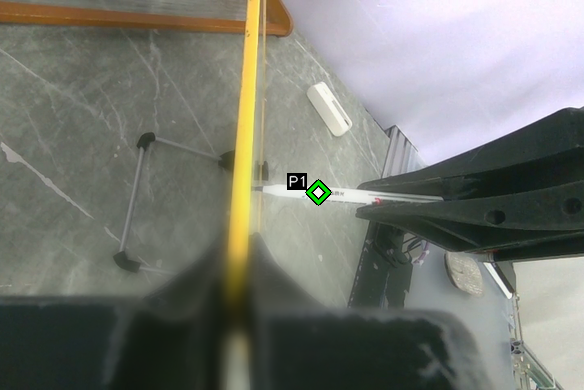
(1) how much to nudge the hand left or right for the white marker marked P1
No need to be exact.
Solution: Right 5 cm.
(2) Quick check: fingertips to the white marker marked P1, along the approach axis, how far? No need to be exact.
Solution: ~6 cm.
